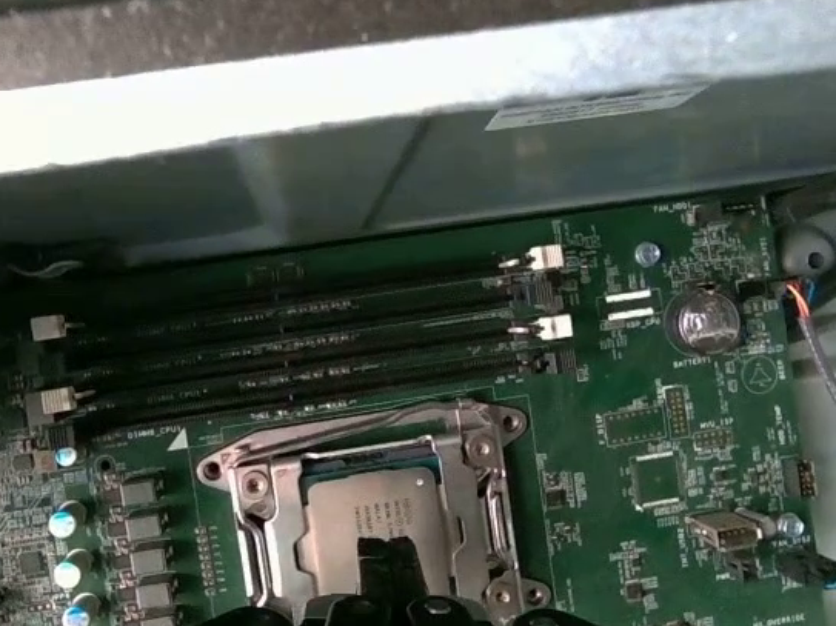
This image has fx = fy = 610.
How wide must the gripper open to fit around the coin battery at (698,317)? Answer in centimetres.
2.3

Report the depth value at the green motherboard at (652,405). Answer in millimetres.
196

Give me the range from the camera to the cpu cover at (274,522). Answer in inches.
7.2

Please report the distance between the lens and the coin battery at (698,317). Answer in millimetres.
191

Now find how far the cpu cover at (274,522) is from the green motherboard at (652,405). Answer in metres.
0.126

